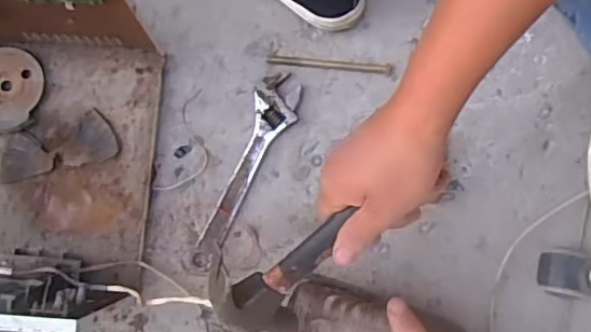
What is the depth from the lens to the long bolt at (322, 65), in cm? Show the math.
Opposite edges: (267, 60), (393, 69)
Actual size parallel to the image plane ≈ 14.8 cm
Size in pixels = √((393 − 267)² + (69 − 60)²) = 126 px
Focal length ≈ 600 px
Depth = focal length × actual size ÷ size in pixels = 600 × 14.8 ÷ 126 = 70.5 cm
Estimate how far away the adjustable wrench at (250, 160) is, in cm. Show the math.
Opposite edges: (279, 94), (222, 244)
Actual size parallel to the image plane ≈ 18.0 cm
Size in pixels = √((279 − 222)² + (244 − 94)²) = 160 px
Depth = focal length × actual size ÷ size in pixels = 600 × 18.0 ÷ 160 = 67.5 cm
